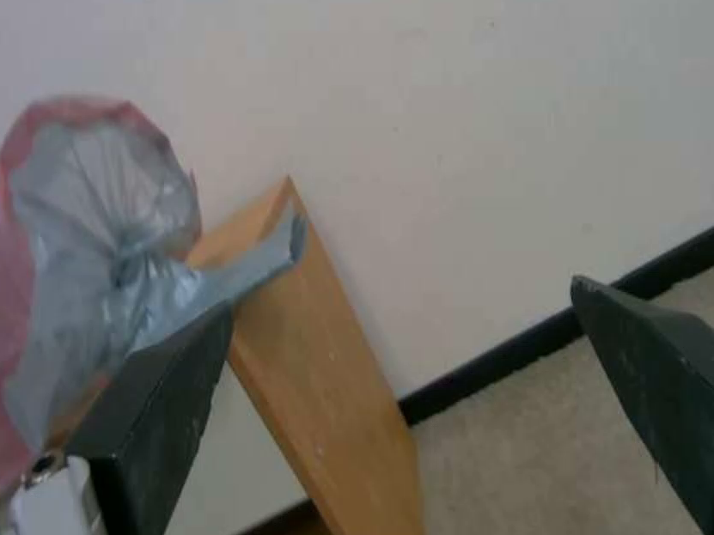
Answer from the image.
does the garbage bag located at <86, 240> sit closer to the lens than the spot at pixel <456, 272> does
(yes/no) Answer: Yes
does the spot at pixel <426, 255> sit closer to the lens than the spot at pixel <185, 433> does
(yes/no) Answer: No
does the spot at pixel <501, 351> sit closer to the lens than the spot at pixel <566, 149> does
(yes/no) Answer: No
